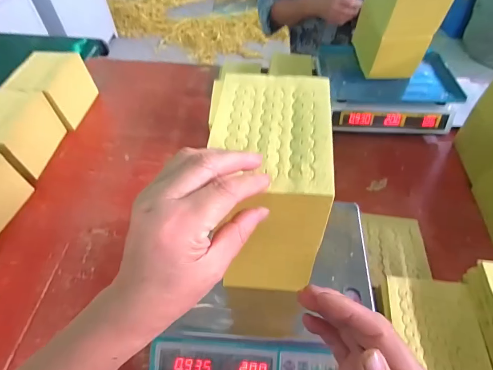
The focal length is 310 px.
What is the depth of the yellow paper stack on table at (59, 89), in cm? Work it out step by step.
Endpoints: (22, 62), (91, 107)
Actual size ≈ 20.4 cm
Size in pixels = √((91 − 22)² + (107 − 62)²) = 82 px
Distance = focal length × actual size ÷ size in pixels = 310 × 20.4 ÷ 82 = 77.1 cm
